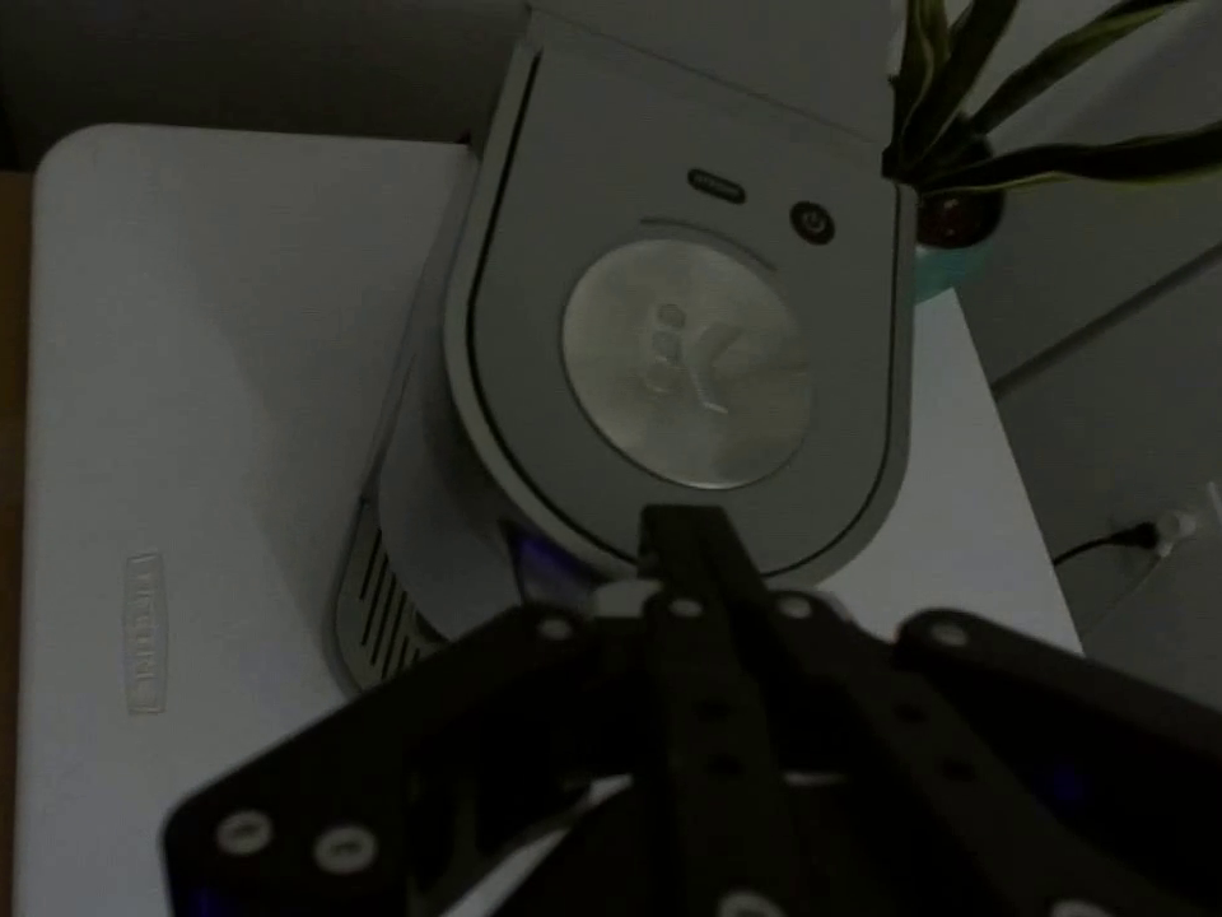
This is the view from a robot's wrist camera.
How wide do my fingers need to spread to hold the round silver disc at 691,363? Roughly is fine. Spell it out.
six centimetres

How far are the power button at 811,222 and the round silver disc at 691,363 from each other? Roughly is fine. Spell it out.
six centimetres

